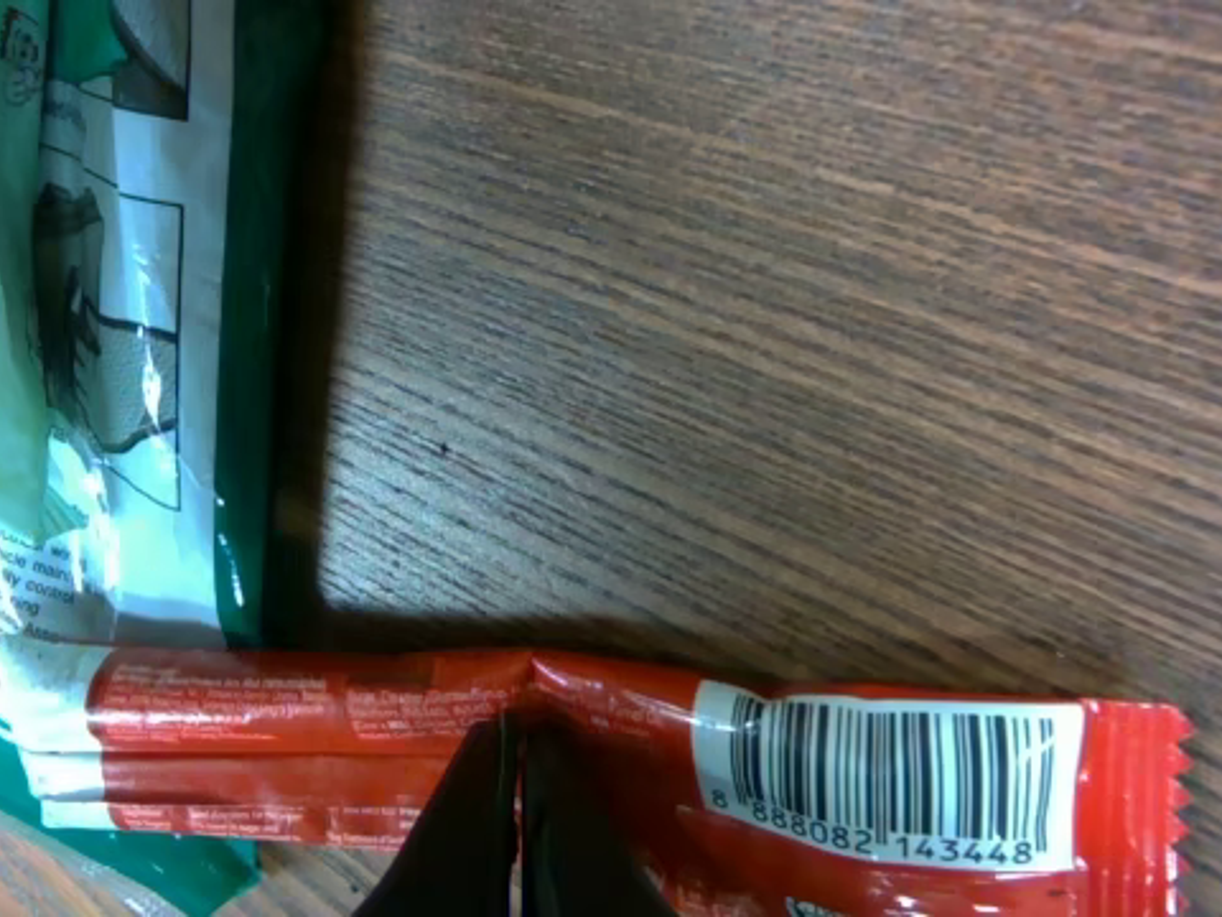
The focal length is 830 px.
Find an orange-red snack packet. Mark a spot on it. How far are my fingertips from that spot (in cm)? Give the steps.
Where the fingertips would meet: at (517, 760), depth ≈ 9.5 cm
Orange-red snack packet: at (859, 798), depth ≈ 7.4 cm
Forward = object depth - fingertip depth = 7.4 - 9.5 = -2.1 cm
Right of the fingertips ≈ 3.1 cm
Down from the fingertips ≈ -0.4 cm
Total distance = √(forward² + right² + down²) = √((-2.1)² + 3.1² + (-0.4)²) = 3.8 cm
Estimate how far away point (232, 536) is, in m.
0.11
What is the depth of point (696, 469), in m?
0.09
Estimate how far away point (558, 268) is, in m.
0.09
